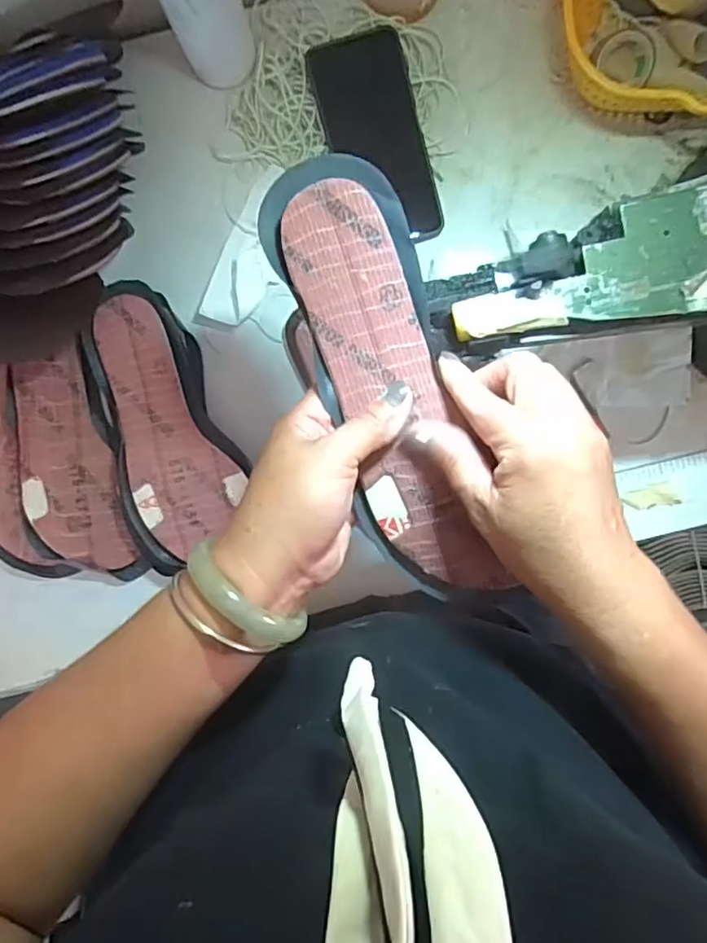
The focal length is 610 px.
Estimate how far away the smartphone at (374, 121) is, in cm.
50.9
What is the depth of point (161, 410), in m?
0.490
